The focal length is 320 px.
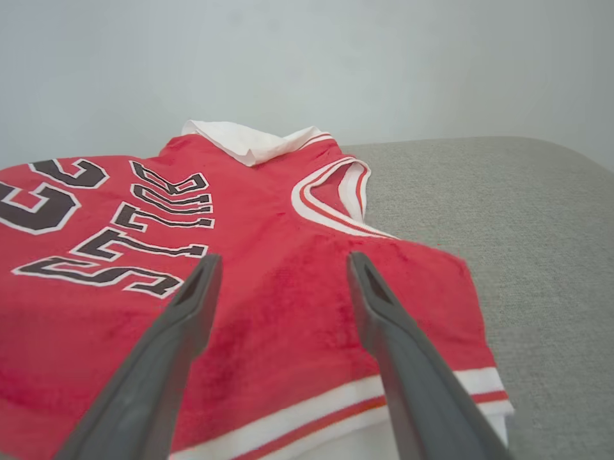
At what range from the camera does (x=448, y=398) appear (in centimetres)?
6.0

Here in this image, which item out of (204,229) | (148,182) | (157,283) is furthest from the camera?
(148,182)

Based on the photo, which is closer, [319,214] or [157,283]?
[157,283]

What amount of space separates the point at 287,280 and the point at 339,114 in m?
0.406

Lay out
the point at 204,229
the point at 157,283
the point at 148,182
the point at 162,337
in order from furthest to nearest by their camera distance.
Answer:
the point at 148,182
the point at 204,229
the point at 157,283
the point at 162,337

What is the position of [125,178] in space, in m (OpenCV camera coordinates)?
(-0.142, -0.040, 0.243)

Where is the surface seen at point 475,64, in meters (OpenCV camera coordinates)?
(0.250, -0.246, 0.487)

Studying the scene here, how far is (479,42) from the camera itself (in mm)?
471

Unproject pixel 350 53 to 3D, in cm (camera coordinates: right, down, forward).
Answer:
(6.1, -25.1, 46.8)

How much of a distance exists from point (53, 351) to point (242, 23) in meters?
0.459

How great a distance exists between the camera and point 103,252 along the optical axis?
175 millimetres

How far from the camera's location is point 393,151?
0.351 metres

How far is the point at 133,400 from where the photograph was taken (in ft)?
0.190

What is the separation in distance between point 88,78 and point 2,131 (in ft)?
0.594

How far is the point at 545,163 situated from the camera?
1.047 feet

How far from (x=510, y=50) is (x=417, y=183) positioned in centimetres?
36.3

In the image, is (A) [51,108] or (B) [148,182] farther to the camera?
(A) [51,108]

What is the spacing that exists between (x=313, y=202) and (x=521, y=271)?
0.139 meters

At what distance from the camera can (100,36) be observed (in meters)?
0.434

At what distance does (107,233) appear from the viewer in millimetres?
190

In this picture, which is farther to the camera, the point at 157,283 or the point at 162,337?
the point at 157,283

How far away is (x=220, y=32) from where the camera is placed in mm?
444

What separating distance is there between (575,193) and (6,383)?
39.1cm
